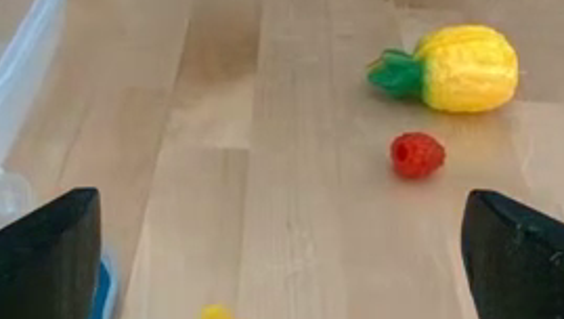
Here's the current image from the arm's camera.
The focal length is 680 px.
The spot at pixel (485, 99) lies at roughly 14.6 inches from the camera.
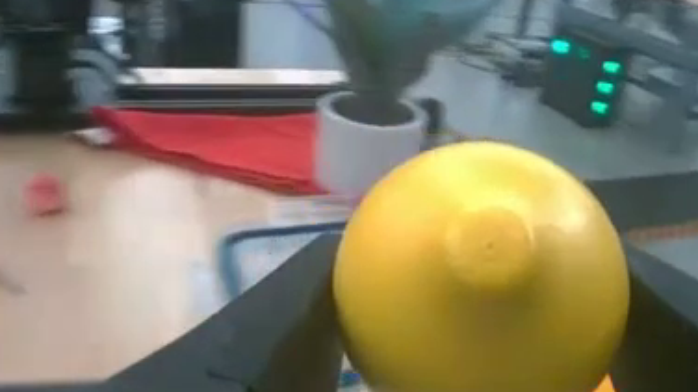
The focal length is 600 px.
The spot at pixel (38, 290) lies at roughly 16.3 inches from the camera.
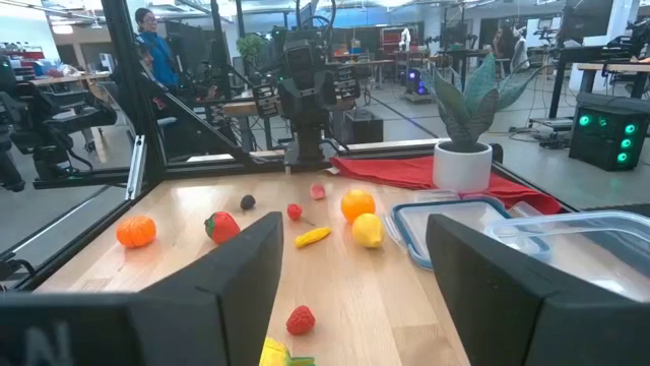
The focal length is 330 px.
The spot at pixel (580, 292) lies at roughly 2.4 inches from the camera.
